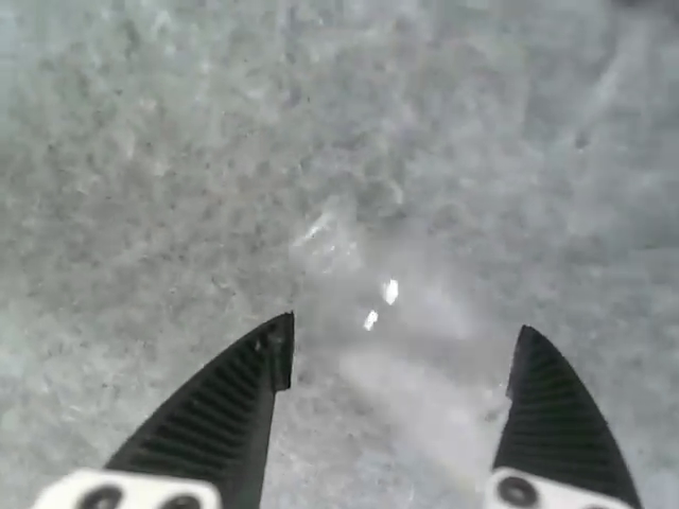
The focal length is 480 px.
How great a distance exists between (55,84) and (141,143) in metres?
0.03

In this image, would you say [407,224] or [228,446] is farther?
[407,224]

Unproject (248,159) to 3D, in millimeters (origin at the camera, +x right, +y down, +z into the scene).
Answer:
(-28, -27, 135)

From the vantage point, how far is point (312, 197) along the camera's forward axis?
0.14 metres

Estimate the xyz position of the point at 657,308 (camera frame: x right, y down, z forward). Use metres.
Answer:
(0.092, 0.016, 0.143)

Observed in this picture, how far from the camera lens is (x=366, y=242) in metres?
0.14

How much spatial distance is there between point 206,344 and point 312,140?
3.05 inches

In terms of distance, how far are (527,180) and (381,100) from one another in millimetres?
46

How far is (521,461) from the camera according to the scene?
3.30 inches

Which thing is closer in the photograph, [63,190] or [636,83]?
[636,83]

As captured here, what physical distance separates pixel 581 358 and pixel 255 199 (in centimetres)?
11.3

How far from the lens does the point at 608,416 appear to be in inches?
6.27

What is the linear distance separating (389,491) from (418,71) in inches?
5.82

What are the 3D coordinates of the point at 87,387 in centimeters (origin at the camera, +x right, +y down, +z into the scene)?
(-9.3, 4.7, 17.1)

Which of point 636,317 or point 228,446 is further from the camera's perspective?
point 636,317

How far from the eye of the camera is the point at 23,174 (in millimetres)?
142

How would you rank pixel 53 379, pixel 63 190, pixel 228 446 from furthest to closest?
pixel 53 379 → pixel 63 190 → pixel 228 446

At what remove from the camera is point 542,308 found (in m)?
0.15

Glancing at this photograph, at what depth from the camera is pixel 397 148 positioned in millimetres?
131

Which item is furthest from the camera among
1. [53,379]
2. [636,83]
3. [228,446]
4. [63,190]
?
[53,379]

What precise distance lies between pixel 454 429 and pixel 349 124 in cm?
11.0

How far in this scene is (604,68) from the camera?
11.9cm

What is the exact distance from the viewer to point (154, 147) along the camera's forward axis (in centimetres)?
13.6
